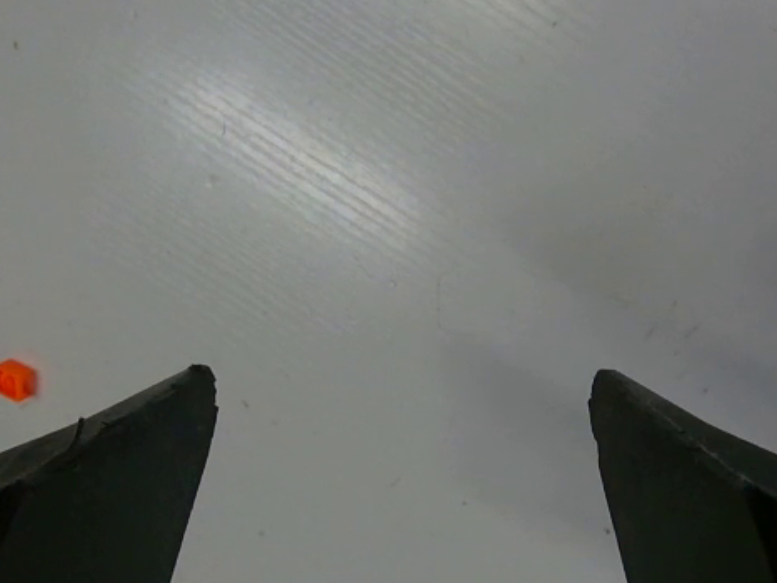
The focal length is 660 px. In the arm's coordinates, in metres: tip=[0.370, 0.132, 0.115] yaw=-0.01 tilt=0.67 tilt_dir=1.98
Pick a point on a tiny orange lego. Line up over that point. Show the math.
Tiny orange lego: pixel (15, 378)
Going straight down, the gripper lands at: (496, 279)
Offset right in the image ~ -0.241 m
Offset up in the image ~ -0.068 m
Image right, in the arm's axes = (cos(yaw), sin(yaw)) = (cos(-0.01), sin(-0.01)) = (1.000, -0.010)
Image up, in the arm's axes = (-sin(yaw), cos(yaw)) = (0.010, 1.000)
Move = offset right * image right + offset up * image up = -0.241 * (1.000, -0.010) + (-0.068) * (0.010, 1.000) = (-0.242, -0.066) m
Target = tip + move = (0.370, 0.132) + (-0.242, -0.066) = (0.128, 0.066) m
Distance to move = sqrt((-0.242)**2 + (-0.066)**2) = 0.251 m
Lined up already (within 0.02 m)? 0.251 >= 0.02, so no
